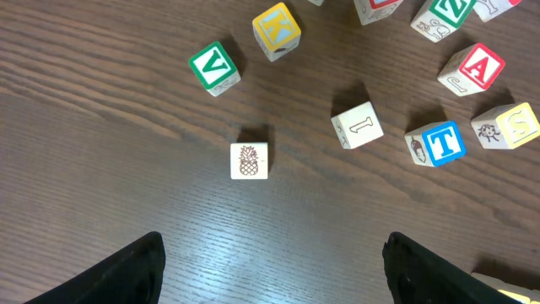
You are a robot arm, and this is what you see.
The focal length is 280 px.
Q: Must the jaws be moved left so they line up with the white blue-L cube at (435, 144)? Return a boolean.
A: false
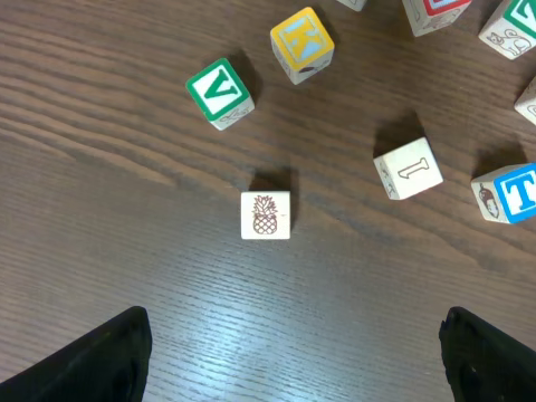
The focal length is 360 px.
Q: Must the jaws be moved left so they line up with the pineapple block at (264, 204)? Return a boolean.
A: true
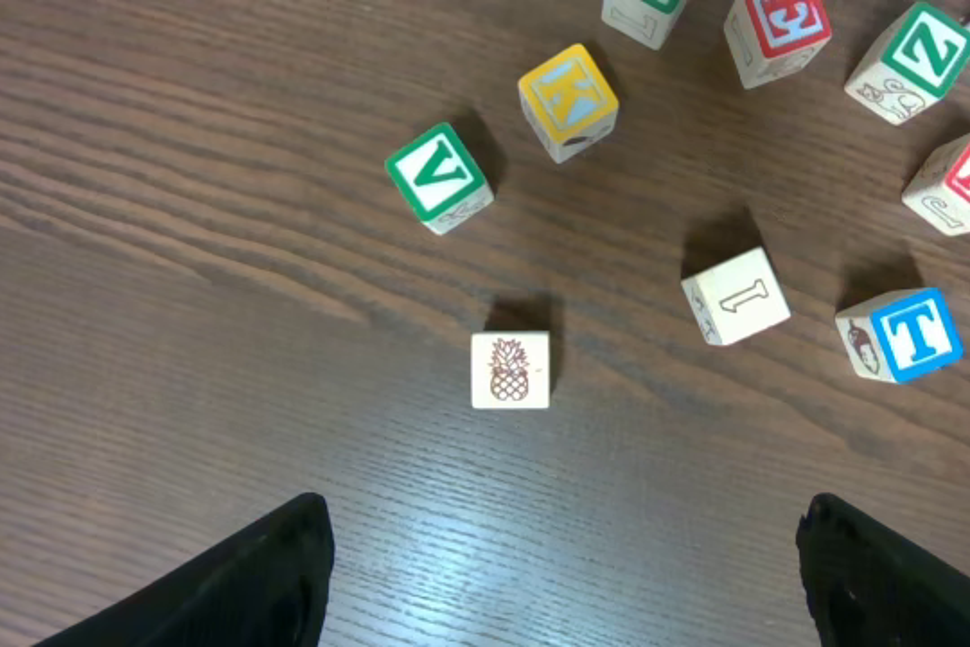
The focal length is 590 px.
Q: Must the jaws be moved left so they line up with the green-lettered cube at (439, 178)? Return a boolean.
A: true
